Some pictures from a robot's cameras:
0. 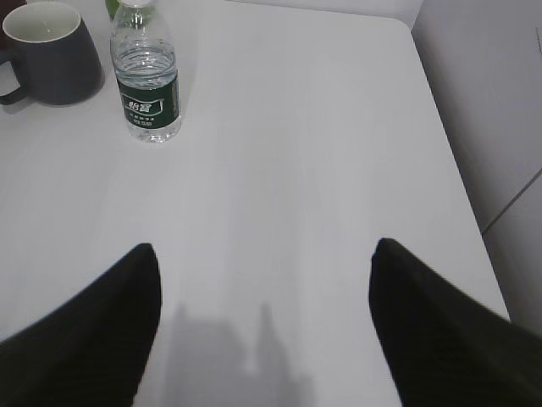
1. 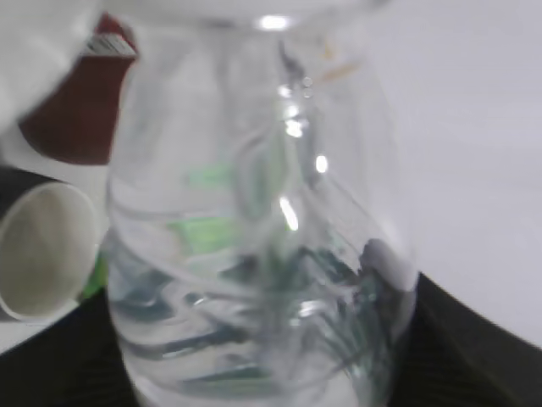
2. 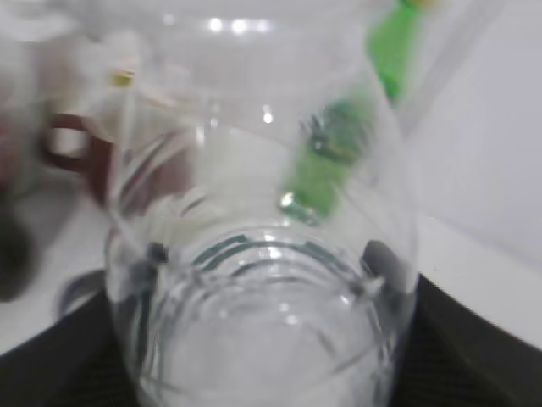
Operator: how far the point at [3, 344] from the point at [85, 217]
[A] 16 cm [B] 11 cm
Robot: B
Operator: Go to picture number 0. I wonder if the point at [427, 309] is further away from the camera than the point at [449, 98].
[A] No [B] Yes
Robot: A
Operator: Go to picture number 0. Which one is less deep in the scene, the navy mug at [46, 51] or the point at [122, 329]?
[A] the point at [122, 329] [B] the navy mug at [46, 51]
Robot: A
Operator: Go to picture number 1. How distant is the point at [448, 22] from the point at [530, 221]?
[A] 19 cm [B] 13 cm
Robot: A
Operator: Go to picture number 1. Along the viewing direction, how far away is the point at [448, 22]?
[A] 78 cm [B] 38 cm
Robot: B
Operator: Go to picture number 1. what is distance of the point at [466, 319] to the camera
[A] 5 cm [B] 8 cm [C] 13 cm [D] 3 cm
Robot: B
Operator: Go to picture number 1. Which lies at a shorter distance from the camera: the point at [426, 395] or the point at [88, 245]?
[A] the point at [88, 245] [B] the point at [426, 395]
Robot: B
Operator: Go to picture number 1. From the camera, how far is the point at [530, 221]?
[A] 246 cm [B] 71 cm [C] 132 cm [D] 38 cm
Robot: D
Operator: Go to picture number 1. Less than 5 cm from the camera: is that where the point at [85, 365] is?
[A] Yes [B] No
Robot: B
